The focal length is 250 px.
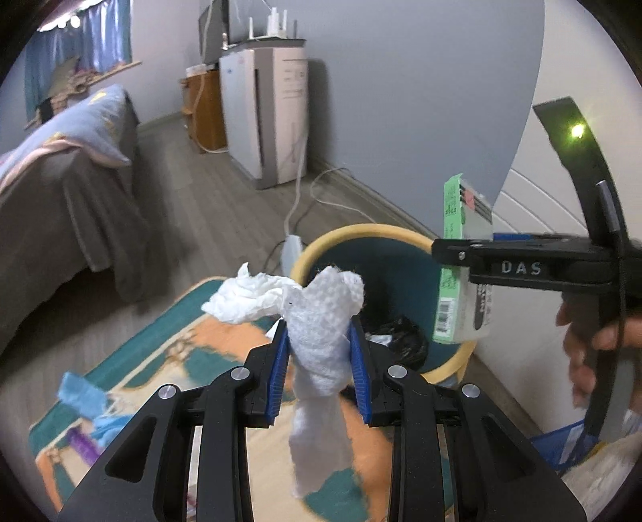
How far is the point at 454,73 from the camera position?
0.382m

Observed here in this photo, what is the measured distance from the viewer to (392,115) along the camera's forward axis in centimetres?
60.3

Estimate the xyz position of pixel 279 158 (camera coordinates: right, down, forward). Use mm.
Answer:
(-165, -418, 895)

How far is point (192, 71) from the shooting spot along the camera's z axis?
0.902m

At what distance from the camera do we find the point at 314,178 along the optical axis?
3.288 ft

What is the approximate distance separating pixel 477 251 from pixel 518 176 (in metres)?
0.307

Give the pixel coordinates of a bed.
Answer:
[60,193]

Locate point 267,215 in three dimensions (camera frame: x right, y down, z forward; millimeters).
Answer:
(-189, -174, 833)

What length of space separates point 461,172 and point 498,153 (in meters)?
0.122

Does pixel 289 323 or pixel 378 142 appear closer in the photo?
pixel 289 323

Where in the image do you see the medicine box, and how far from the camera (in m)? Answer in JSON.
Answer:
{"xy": [450, 294], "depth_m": 0.161}

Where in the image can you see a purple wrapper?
[80,446]

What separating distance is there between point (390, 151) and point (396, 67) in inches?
10.68

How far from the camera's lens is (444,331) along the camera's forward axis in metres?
0.160

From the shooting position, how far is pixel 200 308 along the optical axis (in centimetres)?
29.4

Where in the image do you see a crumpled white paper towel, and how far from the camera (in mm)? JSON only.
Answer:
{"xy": [321, 333], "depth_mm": 107}

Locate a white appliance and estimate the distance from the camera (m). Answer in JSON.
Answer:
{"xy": [265, 117], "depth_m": 0.741}

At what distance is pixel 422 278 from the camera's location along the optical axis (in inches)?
15.59

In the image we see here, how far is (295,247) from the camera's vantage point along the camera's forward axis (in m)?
0.628

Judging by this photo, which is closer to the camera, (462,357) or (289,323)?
(289,323)

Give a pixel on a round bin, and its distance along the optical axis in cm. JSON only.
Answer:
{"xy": [361, 235], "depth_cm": 38.2}

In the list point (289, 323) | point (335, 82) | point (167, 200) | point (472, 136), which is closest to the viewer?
point (289, 323)

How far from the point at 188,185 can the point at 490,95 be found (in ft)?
3.851
